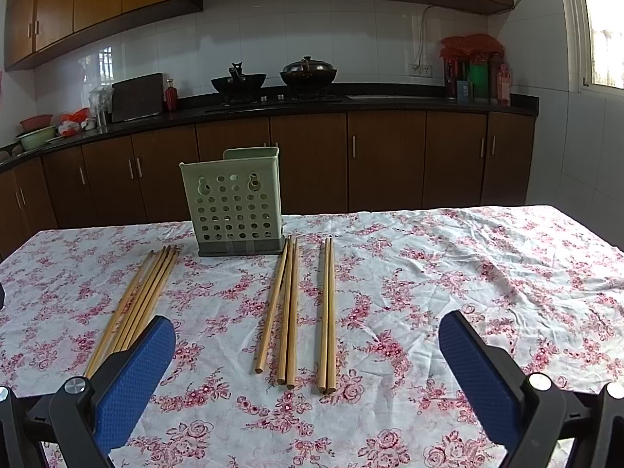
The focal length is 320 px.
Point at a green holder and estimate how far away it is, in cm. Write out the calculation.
Pixel: (234, 208)
Opposite edges: (188, 207), (280, 199)
Size in pixels = sqrt((280 - 188)**2 + (207 - 199)**2) = 92 px
True size ~ 13.1 cm
Distance = focal length * true size / size in pixels = 320 * 13.1 / 92 = 45.6 cm
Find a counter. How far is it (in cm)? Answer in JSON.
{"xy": [489, 303], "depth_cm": 32.2}
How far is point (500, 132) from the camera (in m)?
1.511
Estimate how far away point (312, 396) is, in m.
0.238
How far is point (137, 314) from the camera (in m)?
0.330
